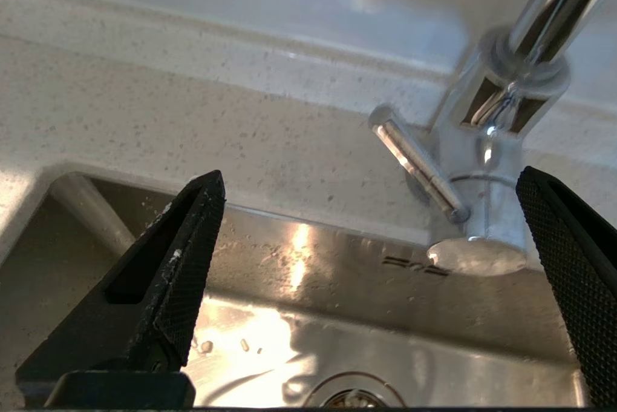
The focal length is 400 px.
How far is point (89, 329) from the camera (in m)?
0.072
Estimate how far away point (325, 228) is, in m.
0.274
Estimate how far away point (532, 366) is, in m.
0.428
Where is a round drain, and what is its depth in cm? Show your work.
Position in the image: (351, 389)
Endpoints: (313, 390), (394, 390)
Apparent span = 394 - 313 = 81 px
Real span: about 8.1 cm
Distance = focal length * real span / apparent span = 400 * 8.1 / 81 = 40.0 cm
